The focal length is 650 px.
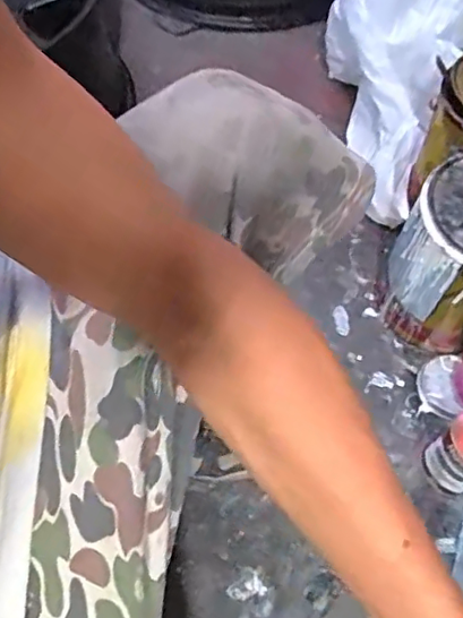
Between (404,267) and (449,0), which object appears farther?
(449,0)

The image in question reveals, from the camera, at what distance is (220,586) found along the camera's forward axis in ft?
2.286

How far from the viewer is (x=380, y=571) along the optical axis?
12.10 inches

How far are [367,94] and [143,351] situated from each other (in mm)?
698

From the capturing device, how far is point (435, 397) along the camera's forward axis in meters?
0.822

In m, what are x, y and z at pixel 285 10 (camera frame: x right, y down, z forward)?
(0.101, -0.549, 1.190)

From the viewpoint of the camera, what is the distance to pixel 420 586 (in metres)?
0.300

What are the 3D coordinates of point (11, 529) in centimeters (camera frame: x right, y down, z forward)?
(-12.5, 12.5, 37.0)

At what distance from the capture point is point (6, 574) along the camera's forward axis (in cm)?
36.6

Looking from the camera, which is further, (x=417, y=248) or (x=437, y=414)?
(x=437, y=414)

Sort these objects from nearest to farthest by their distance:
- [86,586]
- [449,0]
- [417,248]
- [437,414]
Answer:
[86,586] → [417,248] → [437,414] → [449,0]

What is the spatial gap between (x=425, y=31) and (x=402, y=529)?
2.731ft

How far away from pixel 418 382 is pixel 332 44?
1.819 ft

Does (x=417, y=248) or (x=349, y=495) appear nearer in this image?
(x=349, y=495)

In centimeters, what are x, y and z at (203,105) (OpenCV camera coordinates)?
(-1.7, -12.4, 39.5)

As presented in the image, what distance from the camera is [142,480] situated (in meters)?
0.372

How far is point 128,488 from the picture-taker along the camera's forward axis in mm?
367

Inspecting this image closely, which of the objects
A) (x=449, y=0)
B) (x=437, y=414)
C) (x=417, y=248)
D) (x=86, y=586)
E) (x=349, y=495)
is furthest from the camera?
(x=449, y=0)

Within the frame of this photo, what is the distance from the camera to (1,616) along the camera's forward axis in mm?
360

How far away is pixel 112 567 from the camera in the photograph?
35.6 cm

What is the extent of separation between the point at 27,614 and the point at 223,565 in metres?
0.376

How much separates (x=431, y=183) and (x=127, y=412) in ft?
1.643

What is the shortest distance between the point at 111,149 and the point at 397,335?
67.3cm
